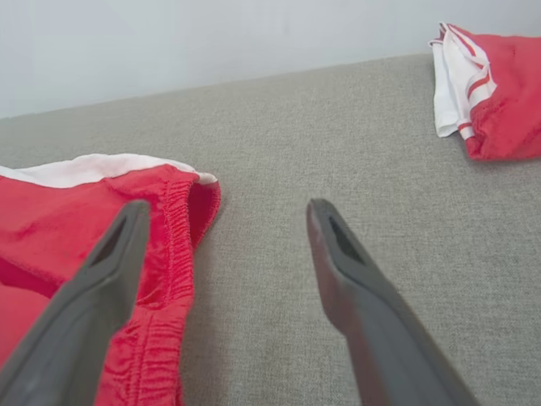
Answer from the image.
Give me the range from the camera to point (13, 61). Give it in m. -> 0.618 meters
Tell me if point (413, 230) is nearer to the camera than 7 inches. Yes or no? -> no
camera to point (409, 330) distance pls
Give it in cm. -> 7.5 centimeters
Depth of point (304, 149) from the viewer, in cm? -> 29.6 centimeters
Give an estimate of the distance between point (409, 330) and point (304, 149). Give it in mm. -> 229 millimeters
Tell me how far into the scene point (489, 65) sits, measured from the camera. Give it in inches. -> 11.1 inches
